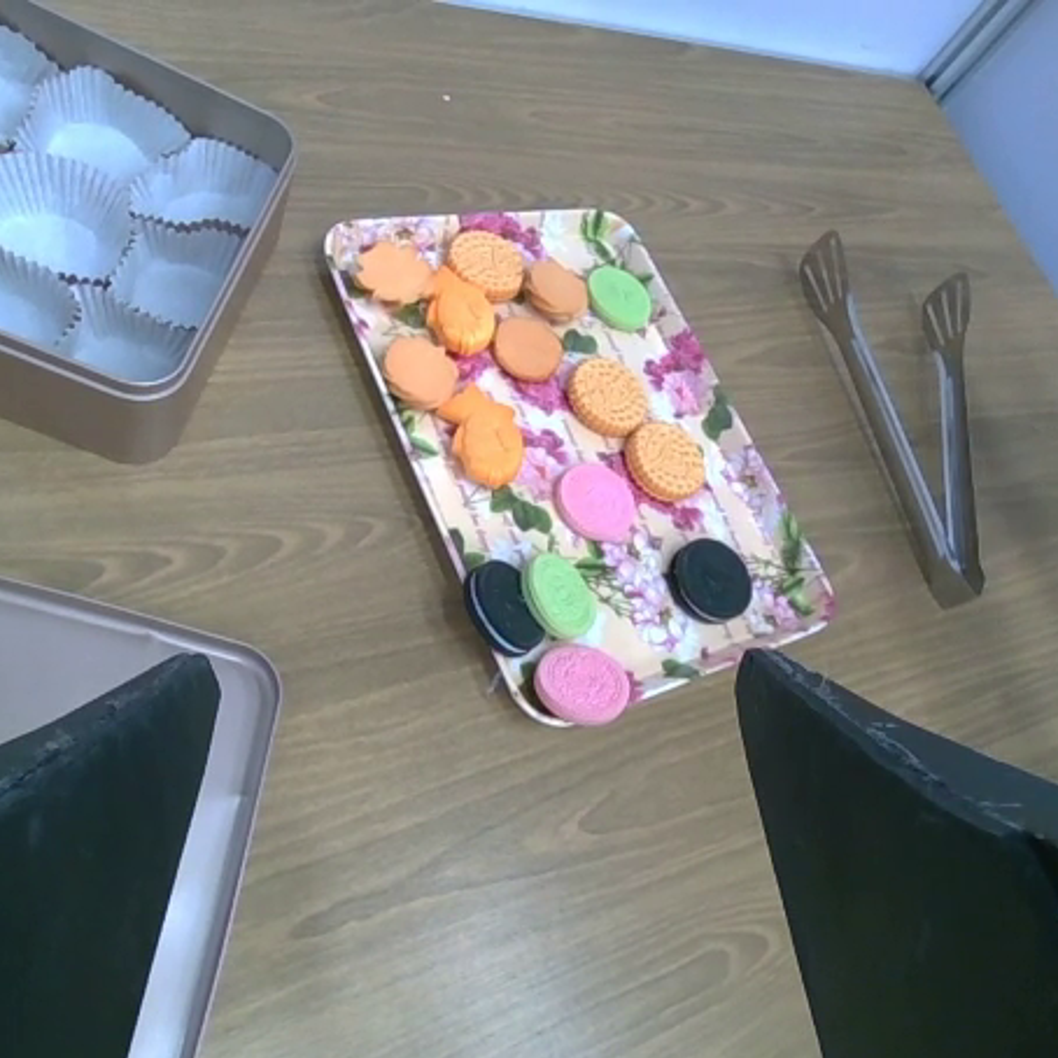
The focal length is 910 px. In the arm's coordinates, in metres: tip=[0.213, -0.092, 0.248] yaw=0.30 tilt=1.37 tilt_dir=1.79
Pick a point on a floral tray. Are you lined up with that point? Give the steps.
Floral tray: at (509, 523)
Going straight down, the gripper lands at: (261, 883)
Offset right in the picture: about 0.106 m
Offset up in the picture: about 0.180 m
Picture right, in the arm's axes = (cos(yaw), sin(yaw)) = (cos(0.30), sin(0.30)) = (0.955, 0.296)
Picture up, in the arm's axes = (-sin(yaw), cos(yaw)) = (-0.296, 0.955)
Move = offset right * picture right + offset up * picture up = 0.106 * (0.955, 0.296) + 0.180 * (-0.296, 0.955) = (0.048, 0.203) m
Goal = tip + move = (0.213, -0.092) + (0.048, 0.203) = (0.261, 0.111) m
Length of the move = sqrt(0.048^2 + 0.203^2) = 0.209 m
Lined up (within 0.02 m)? 0.209 >= 0.02, so no
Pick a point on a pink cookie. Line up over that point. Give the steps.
Pink cookie: at (581, 681)
Going straight down, the gripper lands at: (261, 883)
Offset right in the picture: about 0.135 m
Offset up in the picture: about 0.093 m
Picture right, in the arm's axes = (cos(yaw), sin(yaw)) = (cos(0.30), sin(0.30)) = (0.955, 0.296)
Picture up, in the arm's axes = (-sin(yaw), cos(yaw)) = (-0.296, 0.955)
Move = offset right * picture right + offset up * picture up = 0.135 * (0.955, 0.296) + 0.093 * (-0.296, 0.955) = (0.101, 0.129) m
Goal = tip + move = (0.213, -0.092) + (0.101, 0.129) = (0.314, 0.037) m
Length of the move = sqrt(0.101^2 + 0.129^2) = 0.164 m
Lined up to begin with (within 0.02 m)? 0.164 >= 0.02, so no
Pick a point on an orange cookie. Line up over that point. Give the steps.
Orange cookie: at (665, 460)
Going straight down, the gripper lands at: (261, 883)
Offset right in the picture: about 0.196 m
Offset up in the picture: about 0.230 m
Picture right, in the arm's axes = (cos(yaw), sin(yaw)) = (cos(0.30), sin(0.30)) = (0.955, 0.296)
Picture up, in the arm's axes = (-sin(yaw), cos(yaw)) = (-0.296, 0.955)
Move = offset right * picture right + offset up * picture up = 0.196 * (0.955, 0.296) + 0.230 * (-0.296, 0.955) = (0.119, 0.278) m
Goal = tip + move = (0.213, -0.092) + (0.119, 0.278) = (0.332, 0.186) m
Length of the move = sqrt(0.119^2 + 0.278^2) = 0.302 m
Lined up to begin with (within 0.02 m)? 0.302 >= 0.02, so no
